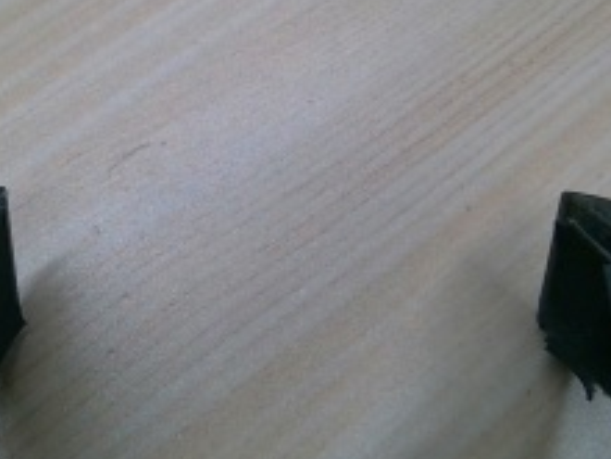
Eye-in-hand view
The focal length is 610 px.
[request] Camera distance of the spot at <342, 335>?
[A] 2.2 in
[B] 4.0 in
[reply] B
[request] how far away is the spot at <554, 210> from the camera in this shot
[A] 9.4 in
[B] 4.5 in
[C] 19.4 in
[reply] B
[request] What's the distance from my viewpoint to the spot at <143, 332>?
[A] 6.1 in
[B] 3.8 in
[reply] B
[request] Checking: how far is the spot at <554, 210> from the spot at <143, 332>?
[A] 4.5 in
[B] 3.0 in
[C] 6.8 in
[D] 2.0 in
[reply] B
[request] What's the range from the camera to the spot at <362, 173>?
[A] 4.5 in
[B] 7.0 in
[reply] A
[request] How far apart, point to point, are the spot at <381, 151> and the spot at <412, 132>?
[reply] 0.3 in
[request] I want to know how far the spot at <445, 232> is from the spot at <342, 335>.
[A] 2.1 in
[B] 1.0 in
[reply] B
